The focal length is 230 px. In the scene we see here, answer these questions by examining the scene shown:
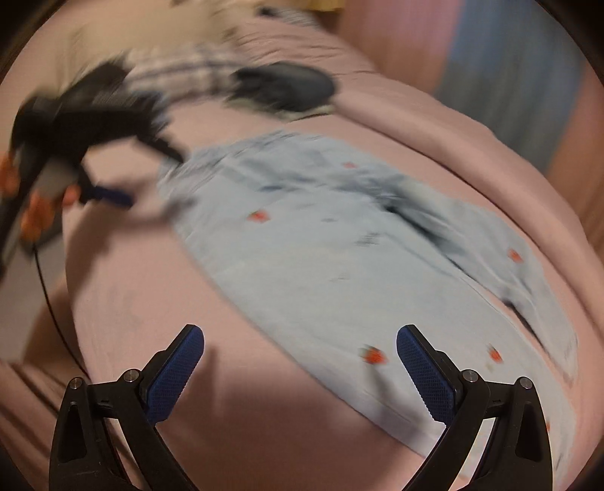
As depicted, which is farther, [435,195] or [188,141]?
[188,141]

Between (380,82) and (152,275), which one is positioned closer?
(152,275)

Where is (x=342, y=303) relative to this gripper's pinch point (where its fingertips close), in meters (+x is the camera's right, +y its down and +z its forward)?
(0.030, -0.002, 0.041)

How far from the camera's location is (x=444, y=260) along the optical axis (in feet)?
0.732

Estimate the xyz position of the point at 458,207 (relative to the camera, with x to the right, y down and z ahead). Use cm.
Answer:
(20.8, -6.5, 25.2)

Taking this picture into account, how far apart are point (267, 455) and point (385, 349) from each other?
106mm

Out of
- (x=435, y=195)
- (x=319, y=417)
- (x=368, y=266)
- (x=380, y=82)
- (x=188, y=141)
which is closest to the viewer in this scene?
(x=319, y=417)

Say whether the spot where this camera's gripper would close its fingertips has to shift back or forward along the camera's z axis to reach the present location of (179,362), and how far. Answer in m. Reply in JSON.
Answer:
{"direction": "back", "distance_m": 0.051}

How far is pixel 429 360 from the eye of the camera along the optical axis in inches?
2.90

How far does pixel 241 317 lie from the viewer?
0.150 m

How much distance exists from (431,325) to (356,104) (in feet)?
1.906

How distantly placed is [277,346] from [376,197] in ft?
0.681

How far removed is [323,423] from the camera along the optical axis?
111 millimetres

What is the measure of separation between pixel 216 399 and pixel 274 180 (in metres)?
0.241

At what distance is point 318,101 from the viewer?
47.9cm

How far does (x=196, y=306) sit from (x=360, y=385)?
0.122 meters

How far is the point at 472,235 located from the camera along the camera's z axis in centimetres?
22.5

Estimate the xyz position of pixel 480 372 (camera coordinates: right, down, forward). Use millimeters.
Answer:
(156, 101, 139)

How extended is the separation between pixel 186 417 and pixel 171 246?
137 millimetres

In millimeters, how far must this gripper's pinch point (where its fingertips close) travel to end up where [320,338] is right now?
29

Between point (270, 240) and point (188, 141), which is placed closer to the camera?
point (270, 240)

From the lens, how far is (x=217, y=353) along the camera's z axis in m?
0.130

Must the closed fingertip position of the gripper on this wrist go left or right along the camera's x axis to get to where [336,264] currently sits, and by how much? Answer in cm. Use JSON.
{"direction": "right", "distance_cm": 2.9}

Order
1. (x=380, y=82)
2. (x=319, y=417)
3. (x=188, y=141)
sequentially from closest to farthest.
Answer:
(x=319, y=417) < (x=188, y=141) < (x=380, y=82)

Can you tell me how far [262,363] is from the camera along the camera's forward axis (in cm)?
13.2

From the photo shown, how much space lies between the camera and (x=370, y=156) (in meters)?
0.379

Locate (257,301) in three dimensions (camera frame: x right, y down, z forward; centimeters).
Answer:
(-3.1, 3.1, 16.1)
